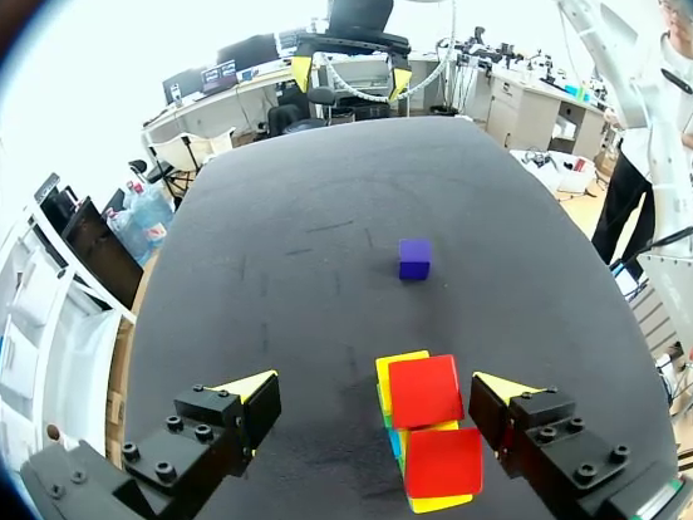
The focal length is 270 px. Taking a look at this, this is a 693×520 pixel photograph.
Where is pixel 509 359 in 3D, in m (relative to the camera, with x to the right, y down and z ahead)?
(0.154, 0.094, 0.205)

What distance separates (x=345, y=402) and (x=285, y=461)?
78mm

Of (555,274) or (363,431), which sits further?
(555,274)

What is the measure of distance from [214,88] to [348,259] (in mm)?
2448

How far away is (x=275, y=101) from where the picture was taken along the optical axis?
94.85 inches

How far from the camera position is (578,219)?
1375mm

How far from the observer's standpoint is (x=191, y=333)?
10.45 inches

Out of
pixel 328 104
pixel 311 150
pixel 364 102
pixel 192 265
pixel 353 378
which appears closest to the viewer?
pixel 353 378

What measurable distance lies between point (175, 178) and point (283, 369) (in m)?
2.092

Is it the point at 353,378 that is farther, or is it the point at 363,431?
the point at 353,378

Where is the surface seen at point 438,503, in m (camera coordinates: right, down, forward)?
(0.042, 0.119, 0.082)

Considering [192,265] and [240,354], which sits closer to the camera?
[240,354]

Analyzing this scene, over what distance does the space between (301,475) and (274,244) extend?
0.270 metres

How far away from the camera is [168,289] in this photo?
314 mm

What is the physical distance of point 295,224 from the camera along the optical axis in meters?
0.360

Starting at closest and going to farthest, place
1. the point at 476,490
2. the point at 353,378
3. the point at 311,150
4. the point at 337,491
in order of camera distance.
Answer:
the point at 476,490 < the point at 337,491 < the point at 353,378 < the point at 311,150

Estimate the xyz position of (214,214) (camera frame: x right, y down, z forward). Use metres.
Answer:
(-0.228, -0.081, 0.409)

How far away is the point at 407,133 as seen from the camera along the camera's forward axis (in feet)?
1.700

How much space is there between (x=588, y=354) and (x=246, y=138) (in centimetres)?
319.5

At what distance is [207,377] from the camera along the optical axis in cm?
22.9

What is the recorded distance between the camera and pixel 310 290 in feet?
0.936

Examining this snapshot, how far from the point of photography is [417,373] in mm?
104

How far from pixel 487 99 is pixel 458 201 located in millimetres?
2210
